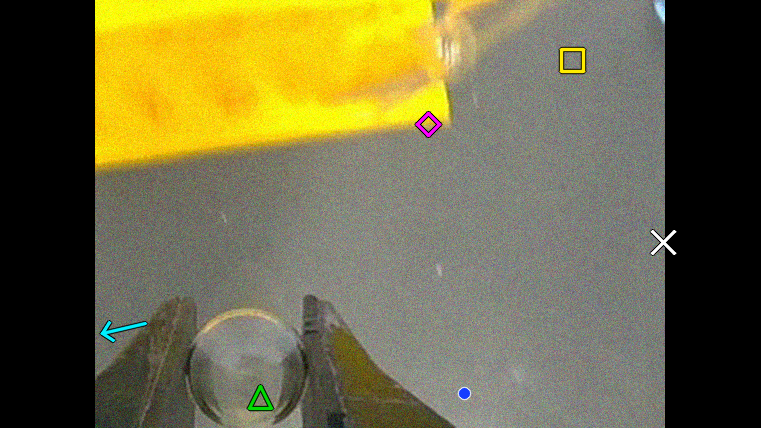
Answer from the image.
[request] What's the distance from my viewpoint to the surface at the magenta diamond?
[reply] approx. 16.0 inches
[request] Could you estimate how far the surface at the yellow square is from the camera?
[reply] approx. 16.9 inches
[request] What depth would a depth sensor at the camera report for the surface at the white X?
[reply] approx. 17.1 inches
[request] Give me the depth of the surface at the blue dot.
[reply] approx. 15.9 inches
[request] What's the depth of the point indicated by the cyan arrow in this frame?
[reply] approx. 14.2 inches
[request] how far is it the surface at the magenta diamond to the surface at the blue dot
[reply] approx. 5.1 inches
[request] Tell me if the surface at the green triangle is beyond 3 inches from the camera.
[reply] yes
